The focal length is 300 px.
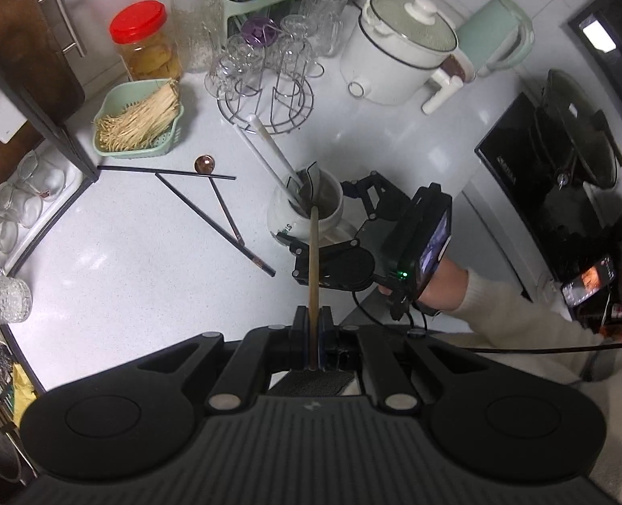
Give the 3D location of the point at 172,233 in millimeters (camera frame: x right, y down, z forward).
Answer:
(-203, -28, 408)

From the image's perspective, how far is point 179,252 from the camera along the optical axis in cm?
40.6

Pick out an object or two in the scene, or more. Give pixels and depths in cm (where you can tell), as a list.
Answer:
- white ceramic jar [292, 222]: 34.1 cm
- white pot [399, 52]: 37.8 cm
- red-lidded jar [148, 45]: 31.3 cm
- black cooktop [551, 186]: 61.7 cm
- copper spoon [205, 164]: 42.7 cm
- wooden chopstick [313, 272]

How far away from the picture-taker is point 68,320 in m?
0.35

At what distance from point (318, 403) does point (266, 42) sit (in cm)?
45.3

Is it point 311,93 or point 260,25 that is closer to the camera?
point 260,25

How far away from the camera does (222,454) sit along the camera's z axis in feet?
0.14

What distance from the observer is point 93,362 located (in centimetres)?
34.6

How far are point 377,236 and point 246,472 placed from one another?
11.77 inches

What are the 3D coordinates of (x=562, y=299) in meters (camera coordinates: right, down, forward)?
(0.621, 0.123, 0.539)

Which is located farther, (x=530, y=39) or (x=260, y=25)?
(x=530, y=39)

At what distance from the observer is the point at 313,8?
1.267ft

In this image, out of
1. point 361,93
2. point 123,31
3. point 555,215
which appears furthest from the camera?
point 555,215

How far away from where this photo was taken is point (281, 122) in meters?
0.47

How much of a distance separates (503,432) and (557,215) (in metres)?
0.86

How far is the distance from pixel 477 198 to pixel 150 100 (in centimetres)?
64.0

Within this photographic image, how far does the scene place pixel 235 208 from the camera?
43.5 centimetres

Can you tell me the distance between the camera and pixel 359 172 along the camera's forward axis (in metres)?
0.49
